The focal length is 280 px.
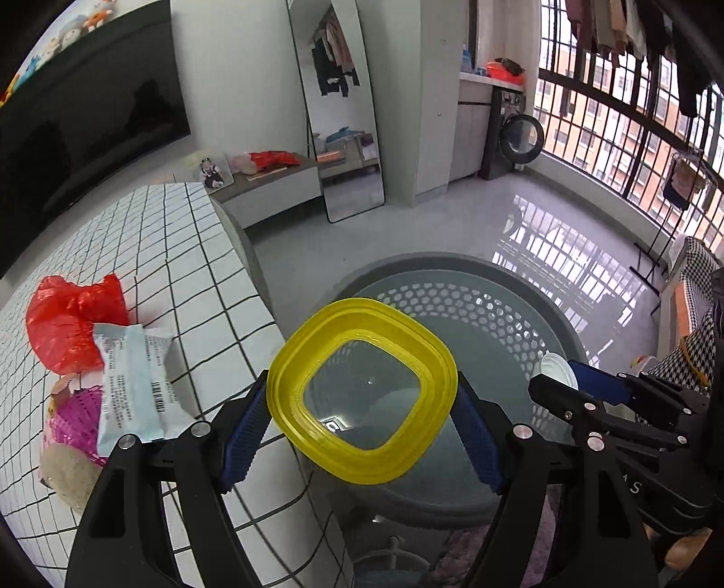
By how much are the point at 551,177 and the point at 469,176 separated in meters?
0.957

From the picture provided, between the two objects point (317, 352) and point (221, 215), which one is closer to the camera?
point (317, 352)

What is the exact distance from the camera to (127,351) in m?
0.132

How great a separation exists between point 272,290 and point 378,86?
4.206ft

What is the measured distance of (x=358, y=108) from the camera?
1.276 meters

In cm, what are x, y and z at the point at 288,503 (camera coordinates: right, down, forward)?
(-4.2, 11.2, 12.1)

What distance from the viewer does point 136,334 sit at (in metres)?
0.152

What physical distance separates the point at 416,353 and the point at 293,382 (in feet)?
0.182

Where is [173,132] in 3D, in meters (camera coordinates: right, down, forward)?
(-0.873, -0.785, 0.876)

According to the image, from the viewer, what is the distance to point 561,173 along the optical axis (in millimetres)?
1929

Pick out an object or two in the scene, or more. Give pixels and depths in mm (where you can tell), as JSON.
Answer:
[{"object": "checked table", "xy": [190, 253], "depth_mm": 264}, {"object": "bag", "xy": [68, 317]}, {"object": "yellow lid", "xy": [362, 389]}]

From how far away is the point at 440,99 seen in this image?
1.207 meters

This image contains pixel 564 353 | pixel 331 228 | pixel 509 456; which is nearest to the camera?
pixel 509 456

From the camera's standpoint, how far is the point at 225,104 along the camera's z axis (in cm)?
97.2

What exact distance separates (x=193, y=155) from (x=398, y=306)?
1.346 meters

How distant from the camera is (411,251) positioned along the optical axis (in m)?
1.386

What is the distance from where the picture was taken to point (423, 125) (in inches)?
50.23

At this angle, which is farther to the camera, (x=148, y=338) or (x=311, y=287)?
(x=311, y=287)
